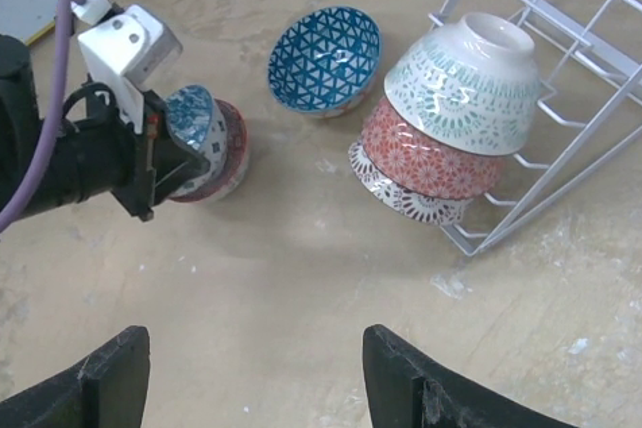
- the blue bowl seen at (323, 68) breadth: 11.3 cm
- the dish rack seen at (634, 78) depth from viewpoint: 33.9 cm
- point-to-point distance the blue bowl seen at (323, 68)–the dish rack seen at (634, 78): 29.9 cm
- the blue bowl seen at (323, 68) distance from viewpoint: 56.2 cm
